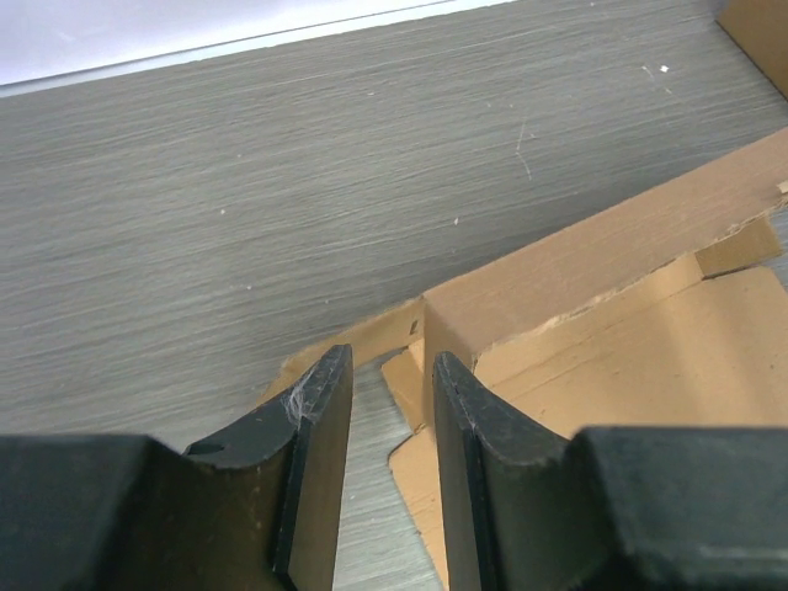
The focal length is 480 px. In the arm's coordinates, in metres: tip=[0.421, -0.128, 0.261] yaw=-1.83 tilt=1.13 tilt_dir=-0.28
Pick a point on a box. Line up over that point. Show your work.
Box: pixel (638, 317)
Where the gripper would land: (379, 394)
Error right in the image ≈ 0.217 m
Error up in the image ≈ 0.066 m
Image right, in the arm's axes = (cos(yaw), sin(yaw)) = (cos(-1.83), sin(-1.83)) = (-0.256, -0.967)
Image up, in the arm's axes = (-sin(yaw), cos(yaw)) = (0.967, -0.256)
Move = error right · image right + error up · image up = 0.217 · (-0.256, -0.967) + 0.066 · (0.967, -0.256) = (0.008, -0.227) m
Goal = tip + move = (0.421, -0.128) + (0.008, -0.227) = (0.429, -0.355) m
Distance to move = √(0.008² + (-0.227)²) = 0.227 m
Lined up before moving (within 0.02 m)? 0.227 ≥ 0.02, so no
